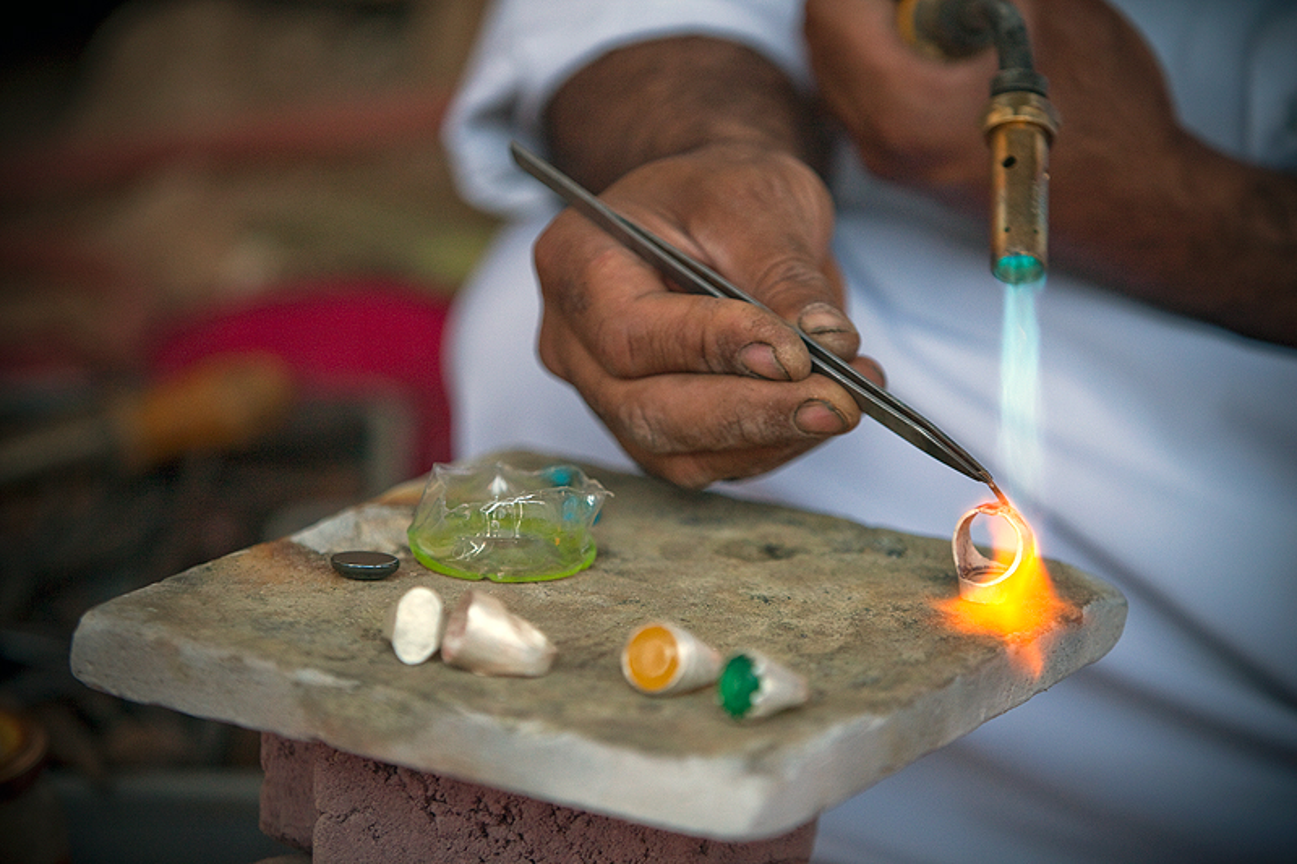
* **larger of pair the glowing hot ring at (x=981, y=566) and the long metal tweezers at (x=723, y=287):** the long metal tweezers
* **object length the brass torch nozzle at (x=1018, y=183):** 44 mm
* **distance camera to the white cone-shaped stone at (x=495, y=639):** 360 mm
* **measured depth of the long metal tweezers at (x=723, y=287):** 437 mm
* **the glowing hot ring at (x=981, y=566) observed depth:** 417 mm
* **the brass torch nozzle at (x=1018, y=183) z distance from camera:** 398 mm
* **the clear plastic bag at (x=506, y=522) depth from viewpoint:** 426 mm
